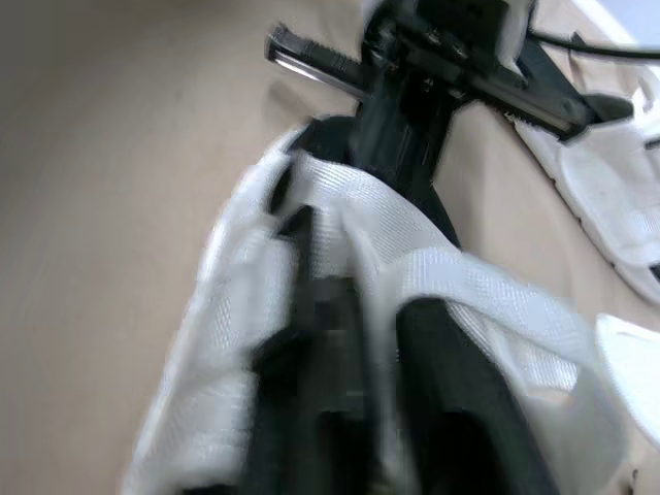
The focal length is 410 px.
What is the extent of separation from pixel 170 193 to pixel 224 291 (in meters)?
0.052

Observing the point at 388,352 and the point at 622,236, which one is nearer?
the point at 388,352

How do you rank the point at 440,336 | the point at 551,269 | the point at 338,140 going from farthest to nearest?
1. the point at 551,269
2. the point at 338,140
3. the point at 440,336

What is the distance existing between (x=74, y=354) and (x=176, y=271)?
3.5 centimetres

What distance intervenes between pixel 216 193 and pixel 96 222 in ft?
0.130

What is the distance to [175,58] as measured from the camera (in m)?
0.156

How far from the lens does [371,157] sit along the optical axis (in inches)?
4.61

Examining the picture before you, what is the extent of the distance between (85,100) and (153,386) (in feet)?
0.304

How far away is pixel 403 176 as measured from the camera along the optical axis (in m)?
0.122

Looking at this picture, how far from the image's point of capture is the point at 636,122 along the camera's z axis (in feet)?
0.813

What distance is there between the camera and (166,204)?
130 mm

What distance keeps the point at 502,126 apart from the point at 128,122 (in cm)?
24.4

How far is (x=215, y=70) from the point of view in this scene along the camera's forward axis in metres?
0.164

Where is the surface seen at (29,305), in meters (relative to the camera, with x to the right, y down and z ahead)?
(-0.075, 0.014, 0.099)

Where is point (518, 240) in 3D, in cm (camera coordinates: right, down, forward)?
(11.3, -0.6, 24.0)

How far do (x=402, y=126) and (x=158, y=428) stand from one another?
0.110m

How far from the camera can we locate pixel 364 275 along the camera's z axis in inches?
3.19

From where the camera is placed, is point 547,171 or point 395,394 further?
point 547,171

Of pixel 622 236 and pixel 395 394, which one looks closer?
pixel 395 394

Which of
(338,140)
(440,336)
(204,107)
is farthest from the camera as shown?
(204,107)

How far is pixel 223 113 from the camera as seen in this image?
158 millimetres

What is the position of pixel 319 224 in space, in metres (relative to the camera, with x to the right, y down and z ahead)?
(-0.003, -0.006, 0.092)

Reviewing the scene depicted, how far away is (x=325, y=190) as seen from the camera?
97 mm
